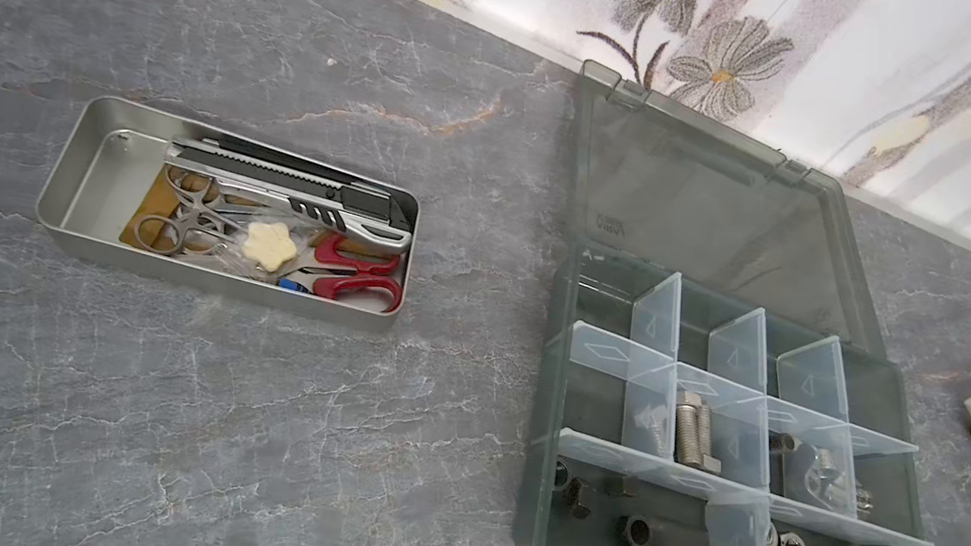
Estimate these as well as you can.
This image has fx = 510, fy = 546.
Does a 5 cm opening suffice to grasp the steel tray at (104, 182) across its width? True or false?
False.

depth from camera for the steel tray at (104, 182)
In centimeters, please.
Estimated at 29.8 cm.

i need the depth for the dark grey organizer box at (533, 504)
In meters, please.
Maybe 0.290 m.

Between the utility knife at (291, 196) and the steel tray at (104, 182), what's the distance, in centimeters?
10.7 cm

